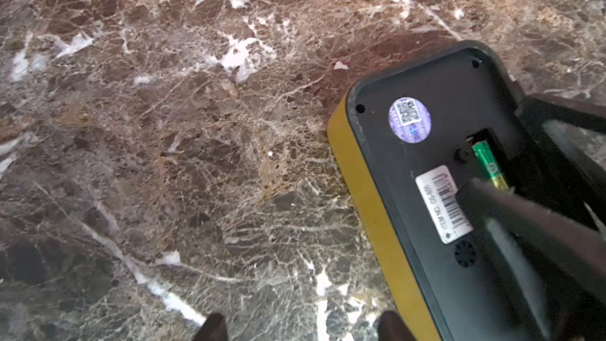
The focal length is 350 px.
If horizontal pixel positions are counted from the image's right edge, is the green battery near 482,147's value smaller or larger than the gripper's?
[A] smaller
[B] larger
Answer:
A
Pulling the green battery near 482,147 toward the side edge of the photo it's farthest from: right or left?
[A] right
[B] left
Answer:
B
